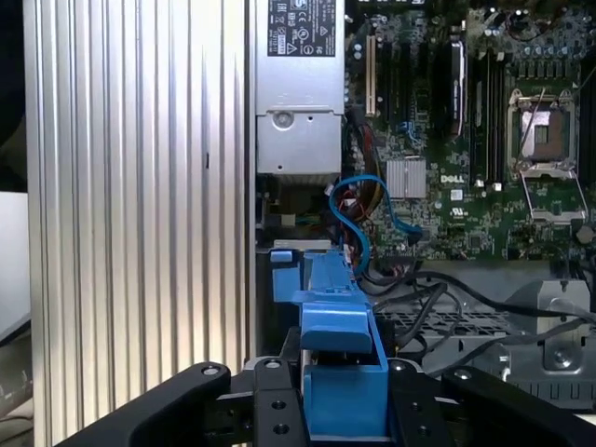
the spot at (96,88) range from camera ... 423 mm
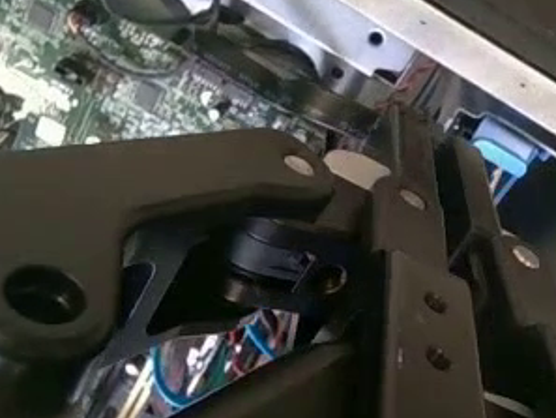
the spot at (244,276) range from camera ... 114 mm
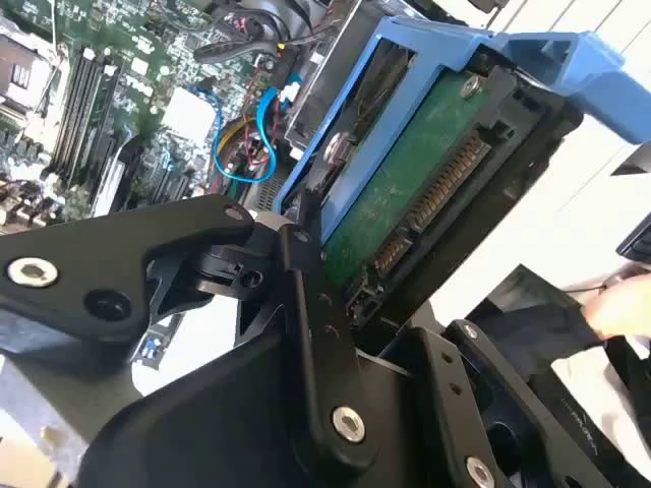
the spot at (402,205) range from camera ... 105 mm
